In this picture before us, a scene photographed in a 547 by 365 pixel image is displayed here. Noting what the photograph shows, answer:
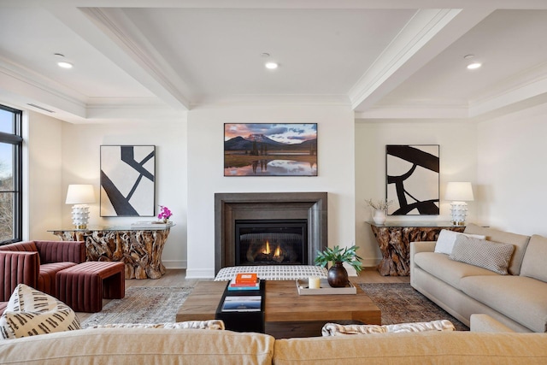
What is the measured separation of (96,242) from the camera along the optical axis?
4.27 m

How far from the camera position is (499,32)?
2502 mm

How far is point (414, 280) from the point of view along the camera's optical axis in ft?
12.5

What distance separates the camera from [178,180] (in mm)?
4945

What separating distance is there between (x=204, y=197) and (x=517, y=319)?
139 inches

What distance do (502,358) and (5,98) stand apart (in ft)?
15.5

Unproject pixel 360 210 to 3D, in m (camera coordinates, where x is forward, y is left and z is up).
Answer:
(4.98, -1.39, -0.45)

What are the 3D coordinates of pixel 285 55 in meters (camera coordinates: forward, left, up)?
(2.94, -0.11, 1.20)

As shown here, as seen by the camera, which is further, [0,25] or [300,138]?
[300,138]

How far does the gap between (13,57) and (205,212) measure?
8.65 ft

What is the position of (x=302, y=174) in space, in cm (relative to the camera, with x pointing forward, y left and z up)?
(437, -41, 11)

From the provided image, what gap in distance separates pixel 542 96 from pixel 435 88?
1.08 metres

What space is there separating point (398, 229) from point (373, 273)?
2.53ft

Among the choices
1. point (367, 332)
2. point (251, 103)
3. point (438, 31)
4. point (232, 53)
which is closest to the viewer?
point (367, 332)

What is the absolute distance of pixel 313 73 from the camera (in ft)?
11.2

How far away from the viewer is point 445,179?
197 inches

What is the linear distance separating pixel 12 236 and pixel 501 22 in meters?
5.77

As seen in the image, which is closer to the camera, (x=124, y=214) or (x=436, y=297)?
(x=436, y=297)

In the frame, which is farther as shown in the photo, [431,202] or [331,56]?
[431,202]

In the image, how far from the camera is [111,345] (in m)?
0.94

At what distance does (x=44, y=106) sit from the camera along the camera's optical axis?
3867 mm

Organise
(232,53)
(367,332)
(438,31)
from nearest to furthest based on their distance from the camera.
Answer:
(367,332)
(438,31)
(232,53)

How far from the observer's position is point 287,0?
1.73 m
